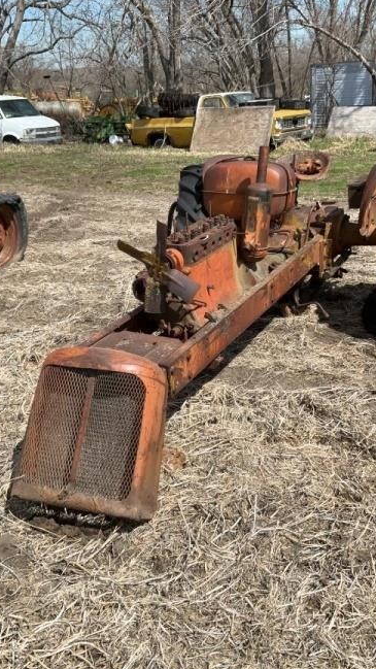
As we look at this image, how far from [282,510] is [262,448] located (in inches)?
19.6

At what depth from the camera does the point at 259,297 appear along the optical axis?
3811mm

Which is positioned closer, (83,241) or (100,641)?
(100,641)

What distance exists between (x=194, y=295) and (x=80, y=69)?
37.5 metres

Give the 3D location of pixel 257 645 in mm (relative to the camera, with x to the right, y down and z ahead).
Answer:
(226, 1016, 2297)

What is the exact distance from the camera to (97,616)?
95.7 inches

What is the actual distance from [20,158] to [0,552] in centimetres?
1528

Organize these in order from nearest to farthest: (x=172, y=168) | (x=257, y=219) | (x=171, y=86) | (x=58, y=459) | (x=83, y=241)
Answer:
(x=58, y=459) → (x=257, y=219) → (x=83, y=241) → (x=172, y=168) → (x=171, y=86)

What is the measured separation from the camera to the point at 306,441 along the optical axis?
3.45 meters

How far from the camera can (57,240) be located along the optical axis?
8.41 meters

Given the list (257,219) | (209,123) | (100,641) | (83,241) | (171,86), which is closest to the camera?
(100,641)

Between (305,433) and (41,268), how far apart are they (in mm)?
4257

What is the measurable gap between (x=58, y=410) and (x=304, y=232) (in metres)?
2.51

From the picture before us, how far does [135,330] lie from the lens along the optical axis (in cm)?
361

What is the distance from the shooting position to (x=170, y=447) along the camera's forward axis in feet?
11.0

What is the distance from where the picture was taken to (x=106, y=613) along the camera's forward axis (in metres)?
2.45

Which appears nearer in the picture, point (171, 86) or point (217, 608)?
point (217, 608)

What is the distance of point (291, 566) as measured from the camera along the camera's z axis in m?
2.63

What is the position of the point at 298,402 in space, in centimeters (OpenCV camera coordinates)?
(60, 37, 382)

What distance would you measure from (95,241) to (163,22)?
55.8 feet

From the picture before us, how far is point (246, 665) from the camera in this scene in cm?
223

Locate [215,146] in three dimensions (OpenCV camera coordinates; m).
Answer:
(0.67, -4.52, 16.86)

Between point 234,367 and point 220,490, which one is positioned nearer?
point 220,490
